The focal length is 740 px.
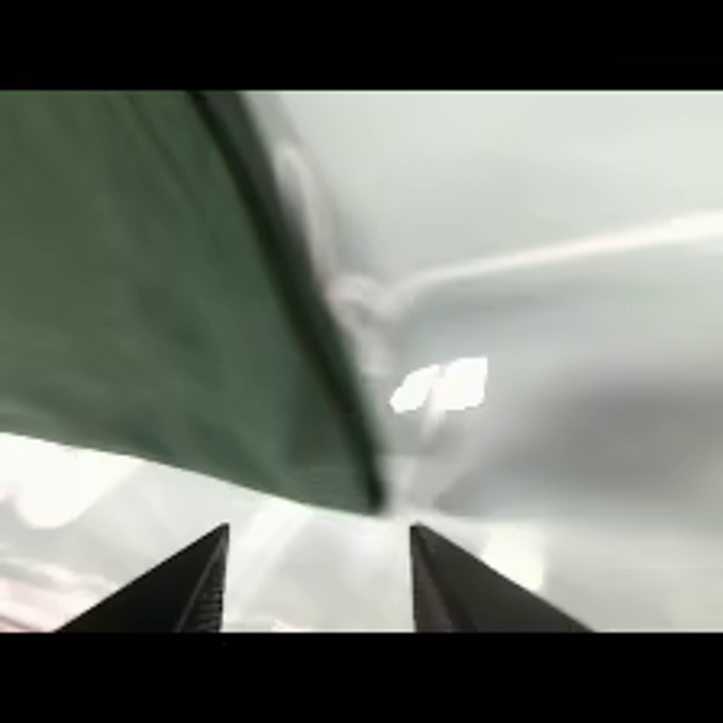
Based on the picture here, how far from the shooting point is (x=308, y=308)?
0.517ft

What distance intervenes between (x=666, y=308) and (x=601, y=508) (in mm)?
51

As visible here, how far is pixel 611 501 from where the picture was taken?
0.149 meters

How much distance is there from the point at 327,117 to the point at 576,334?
0.057m

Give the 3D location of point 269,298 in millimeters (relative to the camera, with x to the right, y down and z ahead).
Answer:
(-10, -22, 161)

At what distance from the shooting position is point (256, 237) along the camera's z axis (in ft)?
0.496

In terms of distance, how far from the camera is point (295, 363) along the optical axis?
0.563 ft

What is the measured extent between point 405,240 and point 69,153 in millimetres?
80

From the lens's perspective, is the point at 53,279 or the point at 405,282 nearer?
the point at 405,282

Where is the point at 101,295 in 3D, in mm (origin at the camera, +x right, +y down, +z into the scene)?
(-56, -28, 194)

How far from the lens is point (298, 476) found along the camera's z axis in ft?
0.665

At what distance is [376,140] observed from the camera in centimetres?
12.4

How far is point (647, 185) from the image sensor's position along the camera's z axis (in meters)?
0.106

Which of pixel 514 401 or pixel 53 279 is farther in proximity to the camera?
pixel 53 279

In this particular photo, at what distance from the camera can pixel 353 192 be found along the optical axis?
0.133 metres

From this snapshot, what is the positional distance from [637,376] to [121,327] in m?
0.130

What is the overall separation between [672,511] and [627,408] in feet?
0.085

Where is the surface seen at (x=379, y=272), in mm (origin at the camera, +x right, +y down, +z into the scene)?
(12, -25, 141)

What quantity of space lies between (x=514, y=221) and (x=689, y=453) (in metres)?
0.053

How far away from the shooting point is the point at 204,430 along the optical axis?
8.34 inches
